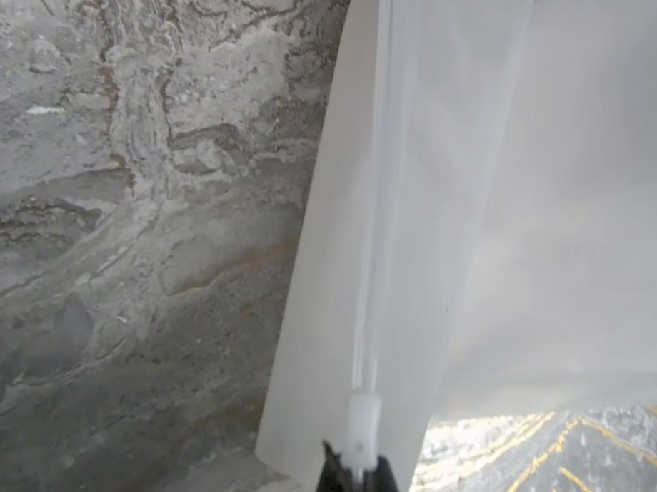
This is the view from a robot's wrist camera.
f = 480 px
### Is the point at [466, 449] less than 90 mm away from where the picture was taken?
no

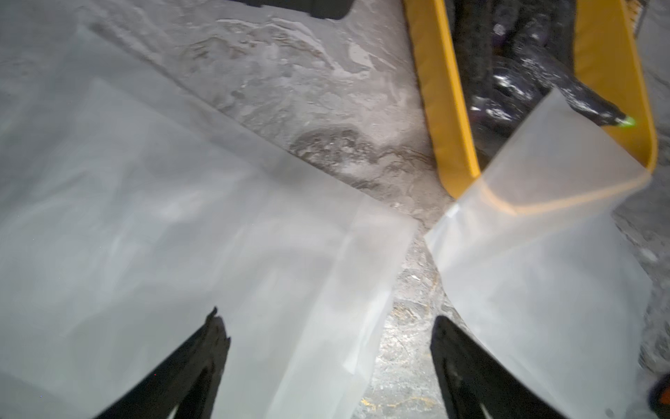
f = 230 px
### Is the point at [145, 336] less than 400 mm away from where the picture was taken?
yes

